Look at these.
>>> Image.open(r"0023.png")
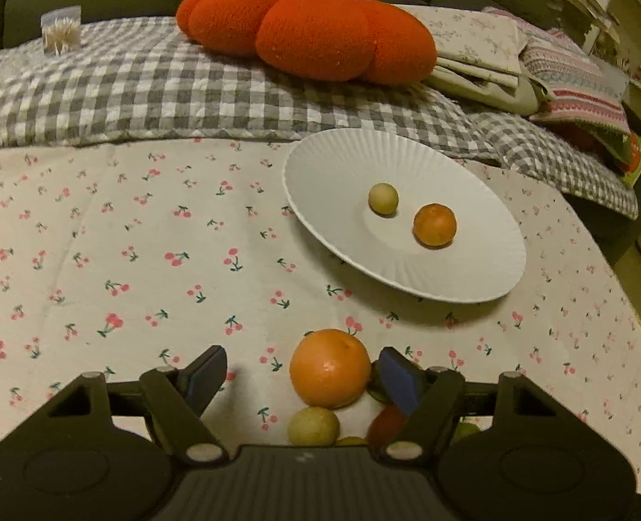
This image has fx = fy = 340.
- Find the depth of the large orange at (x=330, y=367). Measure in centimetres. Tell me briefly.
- Roughly 15.7 cm from the viewpoint.
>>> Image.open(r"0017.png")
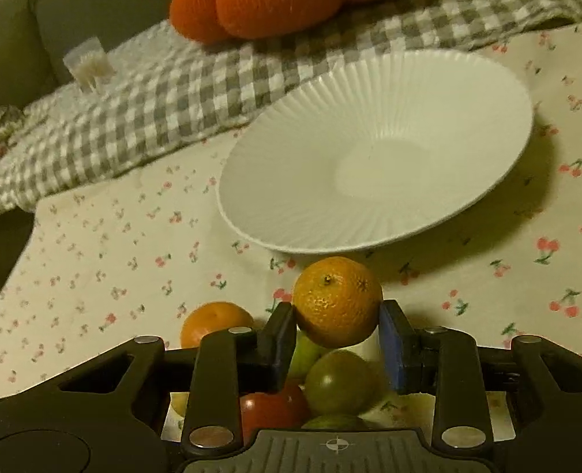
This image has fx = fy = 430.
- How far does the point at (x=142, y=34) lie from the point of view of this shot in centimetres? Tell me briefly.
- 81.1 cm from the camera.
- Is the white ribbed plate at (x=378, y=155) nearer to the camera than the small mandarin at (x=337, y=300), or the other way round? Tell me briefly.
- the small mandarin
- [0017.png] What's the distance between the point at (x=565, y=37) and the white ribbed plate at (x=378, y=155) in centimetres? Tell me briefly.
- approx 20.3 cm
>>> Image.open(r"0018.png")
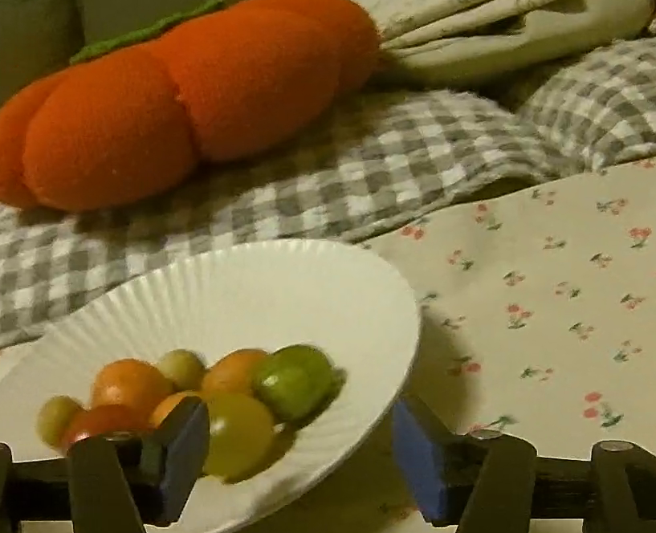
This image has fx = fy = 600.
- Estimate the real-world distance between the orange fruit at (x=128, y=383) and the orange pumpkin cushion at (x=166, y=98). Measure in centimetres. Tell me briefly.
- I'd say 20.5 cm.
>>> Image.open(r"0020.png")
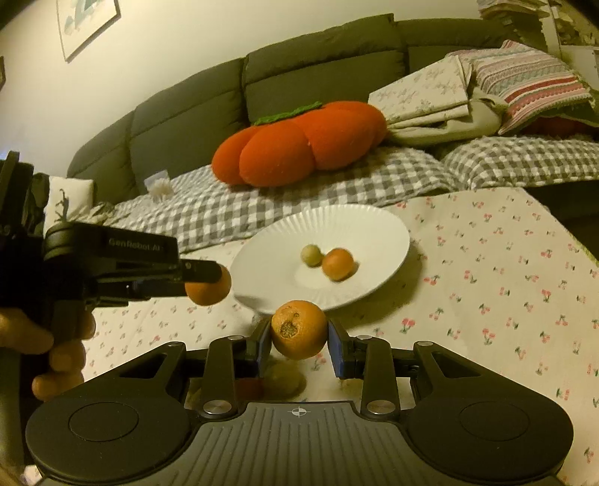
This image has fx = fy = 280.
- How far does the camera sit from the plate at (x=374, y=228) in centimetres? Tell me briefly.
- It's 33.8 cm away.
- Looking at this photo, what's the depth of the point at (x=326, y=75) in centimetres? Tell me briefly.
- That's 77.4 cm.
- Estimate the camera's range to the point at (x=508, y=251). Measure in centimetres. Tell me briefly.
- Around 26.1 cm.
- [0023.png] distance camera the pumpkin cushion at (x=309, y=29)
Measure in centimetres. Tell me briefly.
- Its depth is about 28.8 cm.
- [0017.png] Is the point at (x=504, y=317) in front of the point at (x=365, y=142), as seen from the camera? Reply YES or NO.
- YES
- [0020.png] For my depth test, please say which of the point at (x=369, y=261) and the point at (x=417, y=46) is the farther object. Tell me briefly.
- It would be the point at (x=417, y=46).
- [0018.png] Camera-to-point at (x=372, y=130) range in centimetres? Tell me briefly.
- Estimated at 43.7 cm.
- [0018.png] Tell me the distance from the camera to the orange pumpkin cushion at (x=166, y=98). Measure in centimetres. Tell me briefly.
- Its depth is about 37.1 cm.
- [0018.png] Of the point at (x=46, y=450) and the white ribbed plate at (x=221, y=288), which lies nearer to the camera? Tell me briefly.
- The point at (x=46, y=450) is closer to the camera.
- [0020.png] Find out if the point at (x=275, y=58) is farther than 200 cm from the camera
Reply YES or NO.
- NO
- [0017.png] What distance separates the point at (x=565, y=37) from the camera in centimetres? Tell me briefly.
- Close to 28.4 cm.
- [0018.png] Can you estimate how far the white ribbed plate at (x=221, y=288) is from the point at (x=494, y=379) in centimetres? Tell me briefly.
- 15.6 cm
